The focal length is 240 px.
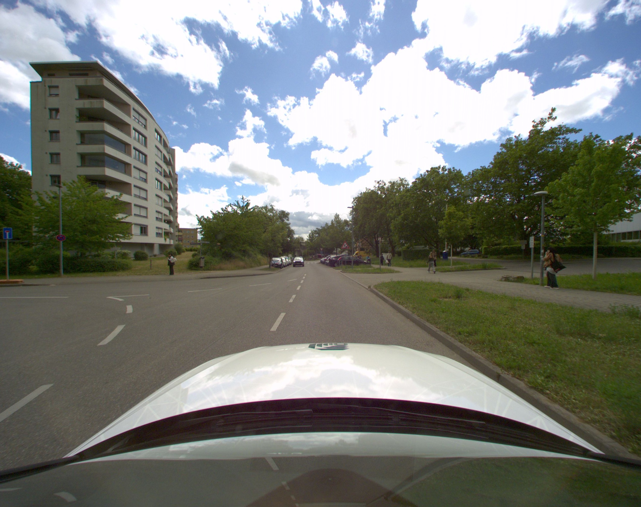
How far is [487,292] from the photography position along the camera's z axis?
8099 mm

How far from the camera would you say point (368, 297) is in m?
8.39

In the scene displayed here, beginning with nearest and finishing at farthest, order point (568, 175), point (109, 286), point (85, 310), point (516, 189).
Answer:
point (85, 310) → point (568, 175) → point (109, 286) → point (516, 189)

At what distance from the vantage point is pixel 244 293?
9726 millimetres

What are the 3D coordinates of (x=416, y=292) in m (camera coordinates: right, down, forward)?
(3.23, 1.42, 8.50)

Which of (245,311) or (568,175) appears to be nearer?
(245,311)

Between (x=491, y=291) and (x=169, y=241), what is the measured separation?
61.2 metres

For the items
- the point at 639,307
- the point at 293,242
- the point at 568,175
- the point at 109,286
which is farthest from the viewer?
the point at 293,242

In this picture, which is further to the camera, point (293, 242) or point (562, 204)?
point (293, 242)

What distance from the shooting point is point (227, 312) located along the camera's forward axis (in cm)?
654

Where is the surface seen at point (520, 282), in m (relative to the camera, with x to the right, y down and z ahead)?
(9.24, 1.42, 11.33)

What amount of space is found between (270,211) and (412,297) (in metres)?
63.1

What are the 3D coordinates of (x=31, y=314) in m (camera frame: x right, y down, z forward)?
(-8.35, 1.74, 6.83)

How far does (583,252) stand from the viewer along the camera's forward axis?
27453mm

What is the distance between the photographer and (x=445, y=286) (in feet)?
32.2

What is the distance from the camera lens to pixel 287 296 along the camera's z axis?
893 cm

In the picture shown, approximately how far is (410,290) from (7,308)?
13186 mm

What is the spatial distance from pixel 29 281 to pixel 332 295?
18460mm

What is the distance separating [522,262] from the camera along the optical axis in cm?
2331

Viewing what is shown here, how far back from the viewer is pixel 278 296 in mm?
8841

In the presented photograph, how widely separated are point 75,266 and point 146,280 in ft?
22.8

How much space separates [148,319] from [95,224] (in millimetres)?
19926
